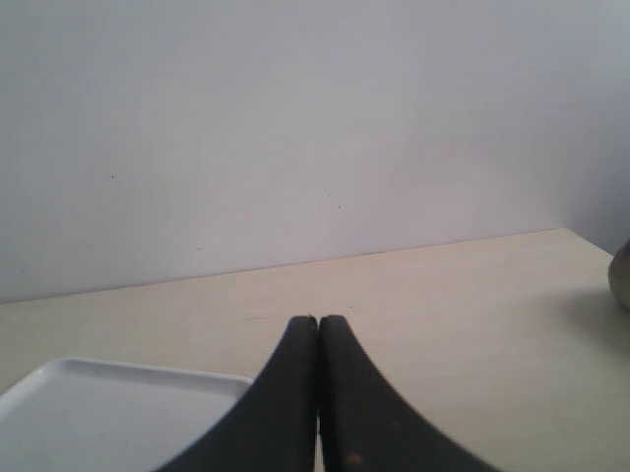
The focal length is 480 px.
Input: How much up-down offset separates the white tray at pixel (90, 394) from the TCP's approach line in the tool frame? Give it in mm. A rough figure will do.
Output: 252 mm down
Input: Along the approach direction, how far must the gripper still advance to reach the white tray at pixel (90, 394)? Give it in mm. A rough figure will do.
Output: 286 mm
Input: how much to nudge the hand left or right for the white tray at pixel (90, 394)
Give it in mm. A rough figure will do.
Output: 215 mm to the left
